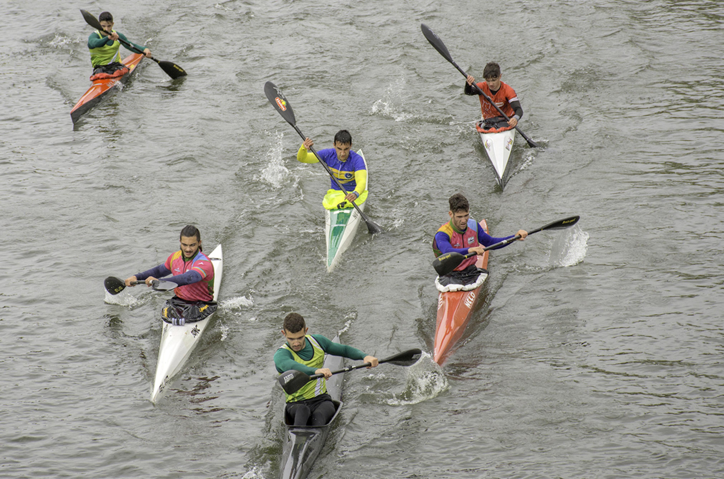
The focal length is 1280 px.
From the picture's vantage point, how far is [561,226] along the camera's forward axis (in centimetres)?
1555

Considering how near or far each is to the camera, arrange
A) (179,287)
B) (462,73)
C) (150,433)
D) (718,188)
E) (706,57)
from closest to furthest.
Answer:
(150,433), (179,287), (718,188), (462,73), (706,57)

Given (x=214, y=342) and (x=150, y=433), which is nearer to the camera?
(x=150, y=433)

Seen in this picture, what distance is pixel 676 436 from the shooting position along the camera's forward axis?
1141 centimetres

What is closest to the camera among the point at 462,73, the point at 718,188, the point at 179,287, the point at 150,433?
the point at 150,433

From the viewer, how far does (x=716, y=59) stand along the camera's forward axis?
2591 cm

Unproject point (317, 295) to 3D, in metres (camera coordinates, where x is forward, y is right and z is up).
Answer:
(16.67, -0.57, -0.73)

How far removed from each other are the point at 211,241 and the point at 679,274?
23.8 feet

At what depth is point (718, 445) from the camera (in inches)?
435

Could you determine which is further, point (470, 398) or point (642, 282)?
point (642, 282)

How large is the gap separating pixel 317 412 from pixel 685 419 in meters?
3.39

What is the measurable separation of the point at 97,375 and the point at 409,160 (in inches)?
375

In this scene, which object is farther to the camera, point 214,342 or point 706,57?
point 706,57

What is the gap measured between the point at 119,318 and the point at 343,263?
3.31 m

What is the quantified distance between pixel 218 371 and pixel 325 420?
2909mm

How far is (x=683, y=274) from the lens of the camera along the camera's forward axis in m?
15.5

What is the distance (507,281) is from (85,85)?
1627 cm

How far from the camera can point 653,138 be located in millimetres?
21469

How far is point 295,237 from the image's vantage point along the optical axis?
1923 cm

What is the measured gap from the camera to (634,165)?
20.2 m

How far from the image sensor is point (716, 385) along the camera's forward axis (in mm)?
12258

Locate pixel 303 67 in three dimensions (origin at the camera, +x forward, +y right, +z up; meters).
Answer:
(29.86, -1.36, 4.01)

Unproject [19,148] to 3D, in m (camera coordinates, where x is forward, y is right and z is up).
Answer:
(24.80, -6.64, 1.77)
